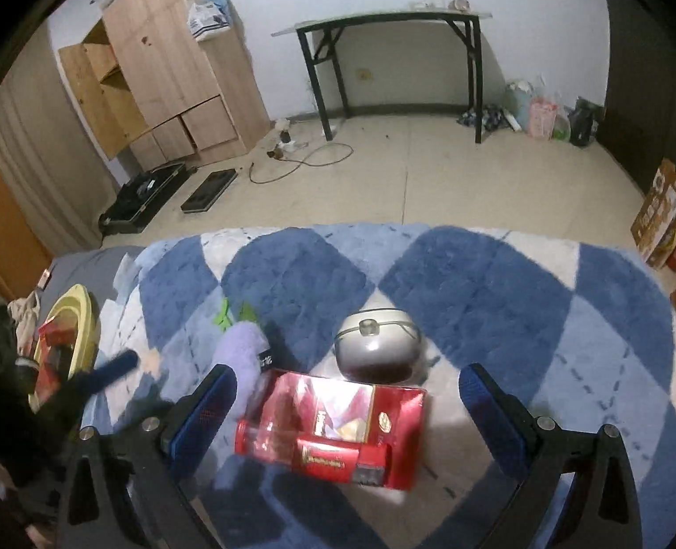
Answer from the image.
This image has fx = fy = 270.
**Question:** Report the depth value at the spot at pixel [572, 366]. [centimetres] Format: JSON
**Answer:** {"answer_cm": 12.4}

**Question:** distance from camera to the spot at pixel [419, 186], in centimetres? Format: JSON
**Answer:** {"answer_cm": 112.0}

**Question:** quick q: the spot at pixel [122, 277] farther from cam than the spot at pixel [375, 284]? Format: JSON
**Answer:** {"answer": true}

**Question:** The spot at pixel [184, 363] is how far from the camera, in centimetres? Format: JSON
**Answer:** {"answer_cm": 21.5}

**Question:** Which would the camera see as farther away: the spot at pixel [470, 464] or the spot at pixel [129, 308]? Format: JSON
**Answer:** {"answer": "spot at pixel [129, 308]"}

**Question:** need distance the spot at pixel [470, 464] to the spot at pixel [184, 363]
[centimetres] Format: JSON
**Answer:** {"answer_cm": 24.3}

